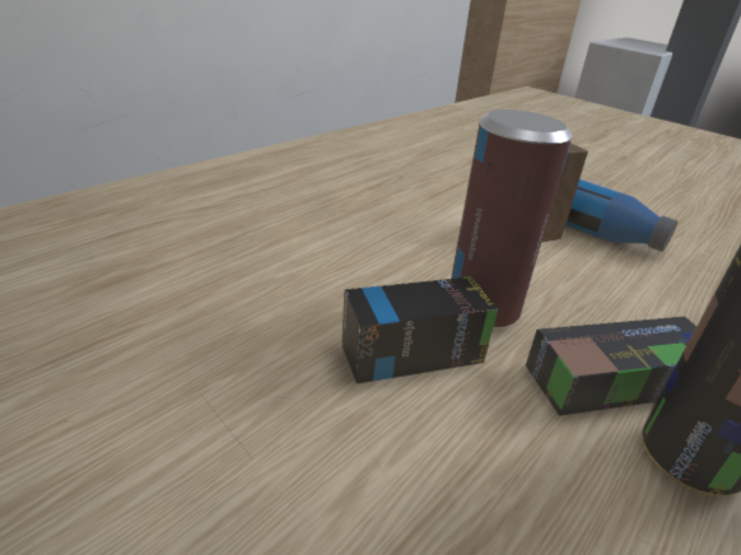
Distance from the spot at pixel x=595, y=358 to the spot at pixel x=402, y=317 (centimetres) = 11.0
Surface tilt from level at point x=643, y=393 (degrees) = 90
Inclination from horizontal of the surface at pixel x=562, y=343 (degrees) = 0
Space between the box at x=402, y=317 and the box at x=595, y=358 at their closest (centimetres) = 2.6
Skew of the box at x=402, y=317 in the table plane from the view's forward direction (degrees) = 71
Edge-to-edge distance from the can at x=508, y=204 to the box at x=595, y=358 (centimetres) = 3.4
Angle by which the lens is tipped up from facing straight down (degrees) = 58
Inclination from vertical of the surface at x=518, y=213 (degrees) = 0
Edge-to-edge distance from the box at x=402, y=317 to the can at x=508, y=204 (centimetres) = 0.4
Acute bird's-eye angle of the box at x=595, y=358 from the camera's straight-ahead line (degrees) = 76
